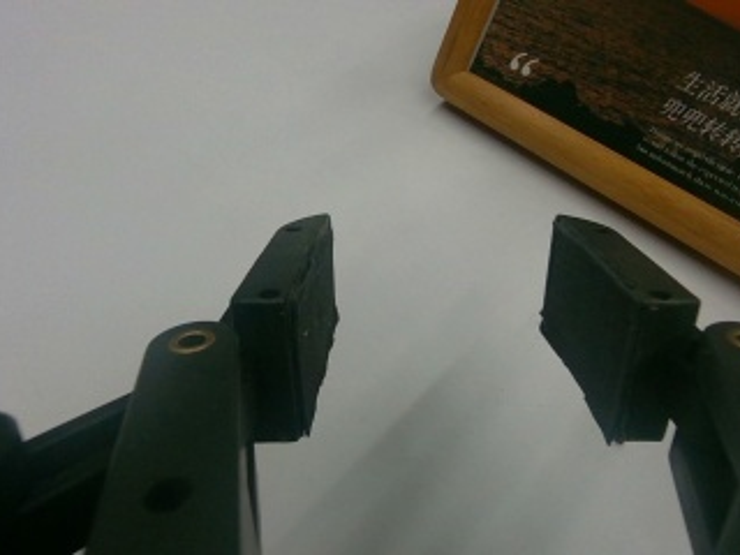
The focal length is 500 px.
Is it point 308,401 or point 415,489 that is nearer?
point 308,401

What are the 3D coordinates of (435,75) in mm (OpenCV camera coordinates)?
(28, -84, 206)

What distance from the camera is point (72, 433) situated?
6.8 centimetres

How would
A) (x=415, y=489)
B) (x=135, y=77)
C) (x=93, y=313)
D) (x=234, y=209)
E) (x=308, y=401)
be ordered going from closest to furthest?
(x=308, y=401) < (x=415, y=489) < (x=93, y=313) < (x=234, y=209) < (x=135, y=77)

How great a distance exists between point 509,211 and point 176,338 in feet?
0.444

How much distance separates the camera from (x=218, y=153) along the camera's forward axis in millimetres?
197

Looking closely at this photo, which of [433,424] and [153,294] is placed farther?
[153,294]

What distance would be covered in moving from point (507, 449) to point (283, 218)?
10.4 cm

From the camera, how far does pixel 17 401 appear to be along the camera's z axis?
134mm

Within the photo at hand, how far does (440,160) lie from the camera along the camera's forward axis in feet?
0.648

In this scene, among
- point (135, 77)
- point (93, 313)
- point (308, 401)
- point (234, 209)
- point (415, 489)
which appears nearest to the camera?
point (308, 401)

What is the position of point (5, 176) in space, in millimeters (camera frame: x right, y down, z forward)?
(-129, -36, 186)

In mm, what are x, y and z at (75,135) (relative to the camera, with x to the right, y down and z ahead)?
(-114, -55, 202)

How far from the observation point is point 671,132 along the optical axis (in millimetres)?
165

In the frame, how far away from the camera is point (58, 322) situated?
149 mm

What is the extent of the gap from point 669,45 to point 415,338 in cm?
12.9

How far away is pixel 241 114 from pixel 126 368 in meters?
0.119

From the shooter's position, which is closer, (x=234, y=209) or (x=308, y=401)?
(x=308, y=401)

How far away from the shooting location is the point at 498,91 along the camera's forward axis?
0.196 meters

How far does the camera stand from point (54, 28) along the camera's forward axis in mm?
253

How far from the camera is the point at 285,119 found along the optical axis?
212mm

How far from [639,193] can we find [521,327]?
70 millimetres

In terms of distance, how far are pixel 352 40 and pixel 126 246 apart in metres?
0.158
